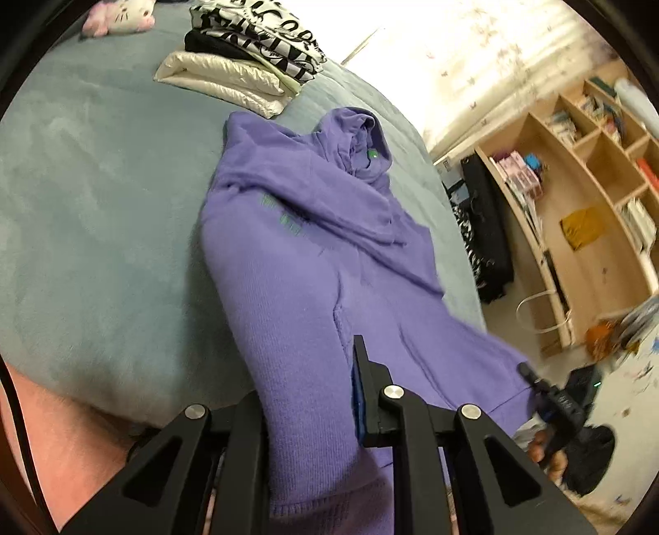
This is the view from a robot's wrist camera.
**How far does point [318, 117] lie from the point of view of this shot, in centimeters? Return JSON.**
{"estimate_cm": 54.1}

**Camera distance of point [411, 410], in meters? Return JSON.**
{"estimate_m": 0.068}

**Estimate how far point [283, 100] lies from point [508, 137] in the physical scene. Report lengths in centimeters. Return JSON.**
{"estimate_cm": 143.7}

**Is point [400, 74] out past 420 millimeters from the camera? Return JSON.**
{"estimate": true}

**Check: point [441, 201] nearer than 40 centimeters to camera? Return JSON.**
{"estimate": false}

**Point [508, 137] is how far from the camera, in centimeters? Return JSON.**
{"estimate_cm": 106.0}

